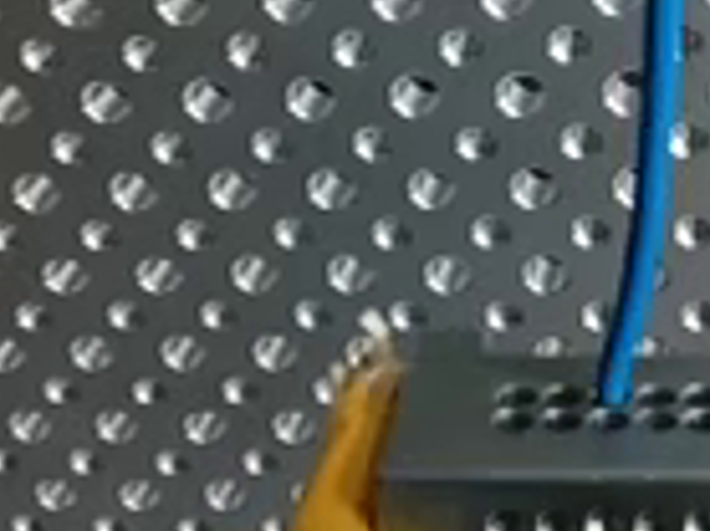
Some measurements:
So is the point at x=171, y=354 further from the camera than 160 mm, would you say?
yes

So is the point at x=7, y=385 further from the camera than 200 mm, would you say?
yes

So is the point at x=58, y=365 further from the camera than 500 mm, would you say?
no

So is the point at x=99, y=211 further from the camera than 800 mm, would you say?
no

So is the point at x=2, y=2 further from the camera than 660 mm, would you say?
no

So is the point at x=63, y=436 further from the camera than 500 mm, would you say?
no

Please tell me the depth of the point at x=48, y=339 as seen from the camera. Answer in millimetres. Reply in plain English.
Close to 343 mm.

